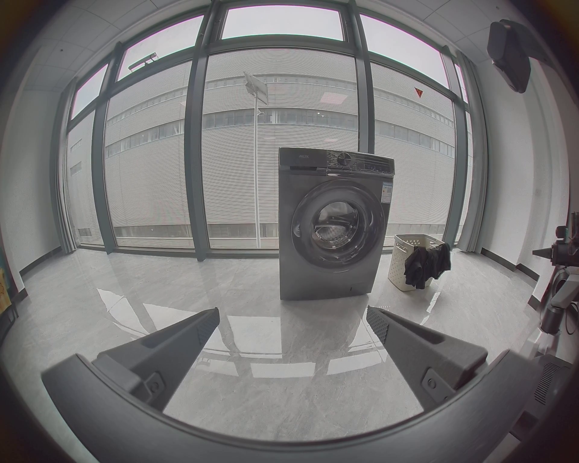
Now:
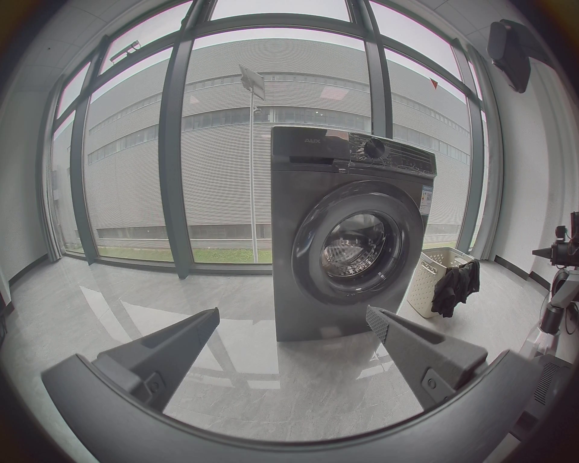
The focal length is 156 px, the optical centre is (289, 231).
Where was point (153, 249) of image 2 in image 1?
[173, 237]
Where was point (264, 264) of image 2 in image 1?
[269, 249]
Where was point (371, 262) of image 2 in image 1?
[349, 239]
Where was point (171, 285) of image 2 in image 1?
[191, 266]
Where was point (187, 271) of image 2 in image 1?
[205, 255]
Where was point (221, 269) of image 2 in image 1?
[234, 253]
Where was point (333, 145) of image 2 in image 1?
[316, 159]
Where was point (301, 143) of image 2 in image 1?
[297, 158]
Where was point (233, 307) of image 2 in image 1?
[245, 280]
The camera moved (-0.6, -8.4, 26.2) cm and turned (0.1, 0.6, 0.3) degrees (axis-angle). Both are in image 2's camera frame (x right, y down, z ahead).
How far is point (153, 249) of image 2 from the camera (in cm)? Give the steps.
Match in image 1: (173, 237)
Lens distortion: too large to triangulate
Depth ≈ 112.1 cm
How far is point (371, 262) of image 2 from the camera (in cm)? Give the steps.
Match in image 1: (349, 239)
Lens distortion: too large to triangulate
Depth ≈ 60.2 cm
